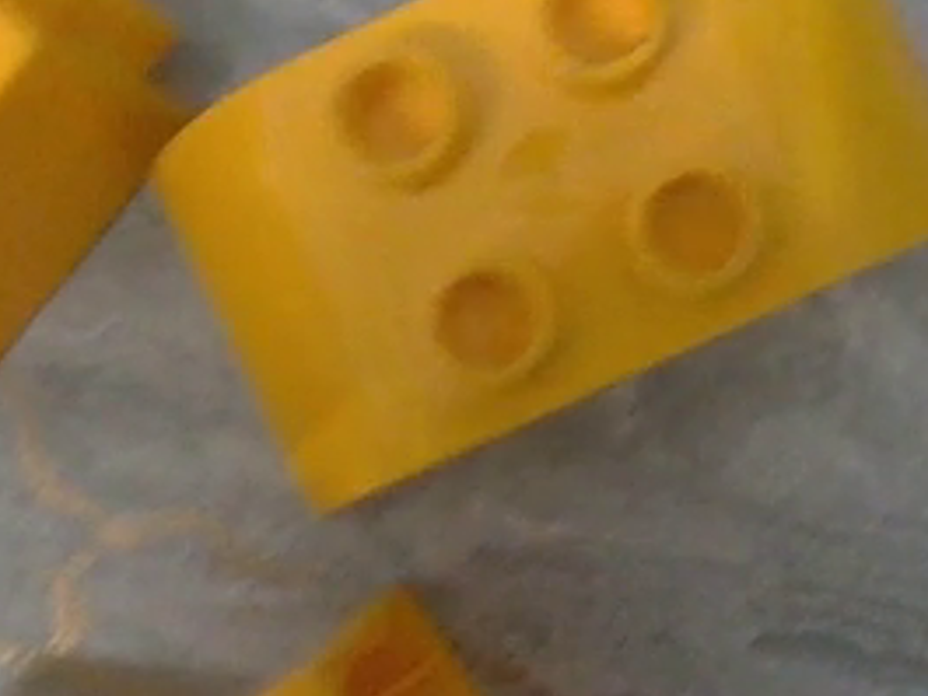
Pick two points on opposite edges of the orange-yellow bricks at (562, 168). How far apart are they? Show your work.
Physical size ≈ 5.7 cm
Edge pixels: (228, 324), (894, 14)
Size in pixels = sqrt((894 - 228)^2 + (324 - 14)^2) = 735 px
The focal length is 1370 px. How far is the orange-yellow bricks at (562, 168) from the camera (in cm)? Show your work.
Distance = focal length * physical size / size in pixels = 1370 * 5.7 / 735 = 10.6 cm
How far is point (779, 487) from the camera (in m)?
0.121
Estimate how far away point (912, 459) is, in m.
0.120
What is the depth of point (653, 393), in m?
0.120
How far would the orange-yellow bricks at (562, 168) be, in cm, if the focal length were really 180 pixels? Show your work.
Distance = focal length * physical size / size in pixels = 180 * 5.7 / 735 = 1.4 cm
